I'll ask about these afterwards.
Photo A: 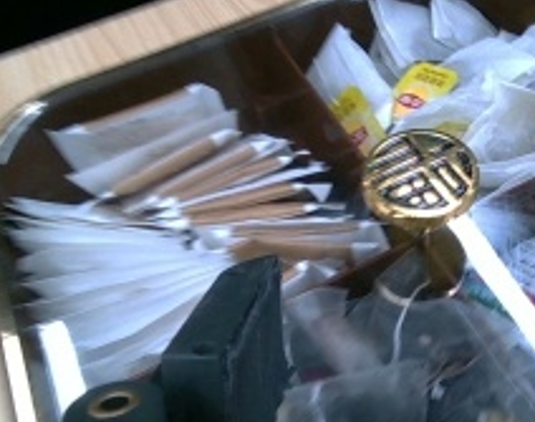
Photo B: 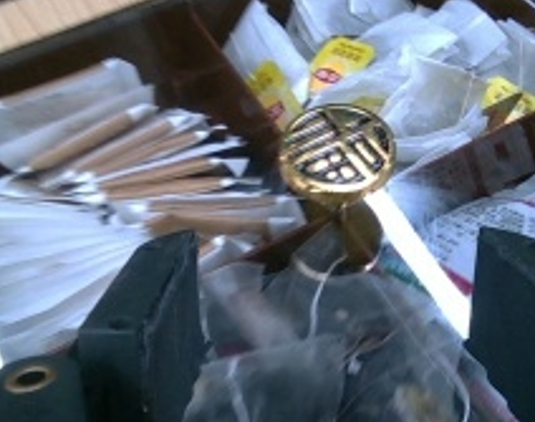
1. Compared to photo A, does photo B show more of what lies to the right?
Yes
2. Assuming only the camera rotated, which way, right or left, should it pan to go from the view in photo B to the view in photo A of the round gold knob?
Left
